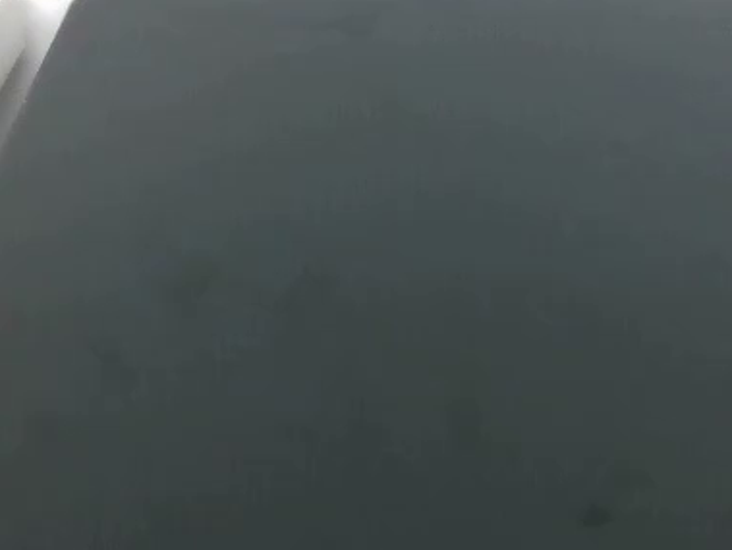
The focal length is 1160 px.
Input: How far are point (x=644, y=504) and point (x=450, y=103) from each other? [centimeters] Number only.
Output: 21.5
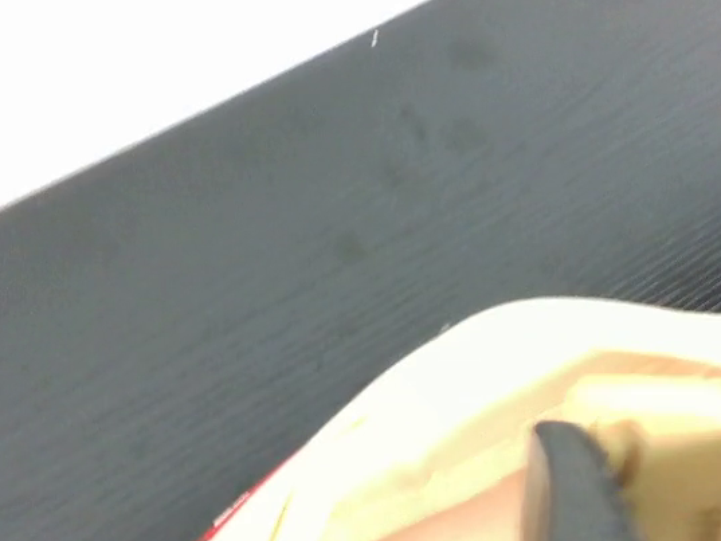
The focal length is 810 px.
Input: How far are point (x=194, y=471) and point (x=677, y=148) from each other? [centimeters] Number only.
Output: 24.2
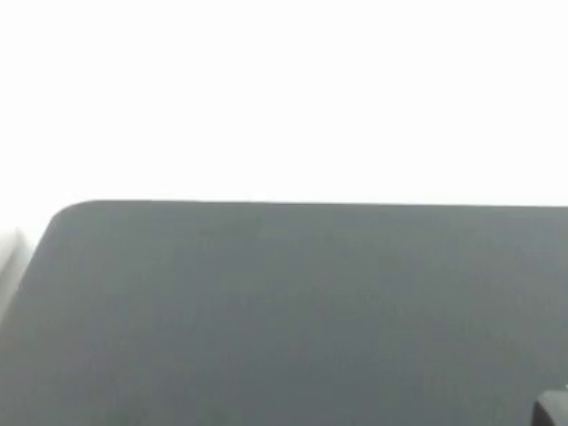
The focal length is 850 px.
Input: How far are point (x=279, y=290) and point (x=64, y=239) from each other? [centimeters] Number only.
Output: 14.9
